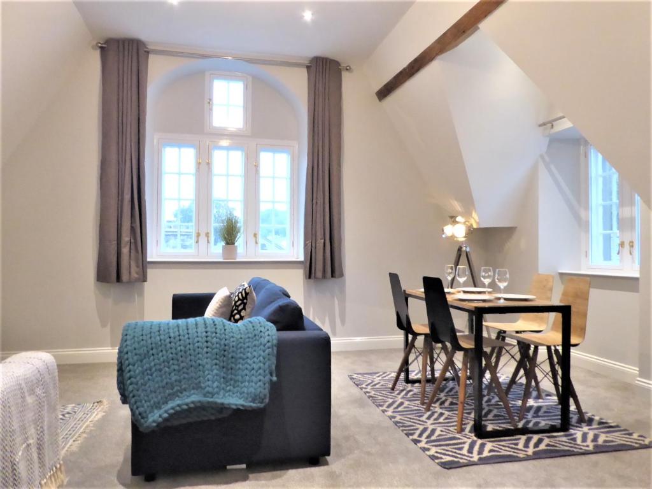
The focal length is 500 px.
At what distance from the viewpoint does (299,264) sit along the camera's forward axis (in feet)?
16.4

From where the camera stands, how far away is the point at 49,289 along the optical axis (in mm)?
4449

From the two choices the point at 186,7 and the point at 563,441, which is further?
the point at 186,7

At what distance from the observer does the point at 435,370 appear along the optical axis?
4.15 m

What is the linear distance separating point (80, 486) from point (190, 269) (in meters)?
2.72

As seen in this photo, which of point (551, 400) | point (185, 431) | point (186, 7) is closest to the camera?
point (185, 431)

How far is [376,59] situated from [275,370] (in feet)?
11.9

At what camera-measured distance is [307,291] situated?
16.4 feet

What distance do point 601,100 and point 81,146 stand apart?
4151mm

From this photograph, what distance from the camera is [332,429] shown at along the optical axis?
2830 millimetres

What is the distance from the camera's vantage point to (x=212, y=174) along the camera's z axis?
4988 mm

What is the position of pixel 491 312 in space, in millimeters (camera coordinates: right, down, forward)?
(916, 374, 2742)

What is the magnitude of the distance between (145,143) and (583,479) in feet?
13.7

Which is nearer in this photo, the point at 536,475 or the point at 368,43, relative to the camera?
the point at 536,475

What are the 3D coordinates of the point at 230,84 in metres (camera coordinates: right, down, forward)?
(-0.97, -1.64, 5.08)

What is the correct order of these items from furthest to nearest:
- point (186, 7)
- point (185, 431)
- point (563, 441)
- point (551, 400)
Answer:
point (186, 7)
point (551, 400)
point (563, 441)
point (185, 431)

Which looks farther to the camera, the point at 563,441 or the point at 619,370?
the point at 619,370

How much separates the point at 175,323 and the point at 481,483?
1527 mm

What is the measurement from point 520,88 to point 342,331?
2828 millimetres

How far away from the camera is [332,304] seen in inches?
199

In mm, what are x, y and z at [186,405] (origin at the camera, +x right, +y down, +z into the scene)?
(-578, 668, 2055)

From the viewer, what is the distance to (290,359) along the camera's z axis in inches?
89.0

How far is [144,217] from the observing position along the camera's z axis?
4527mm
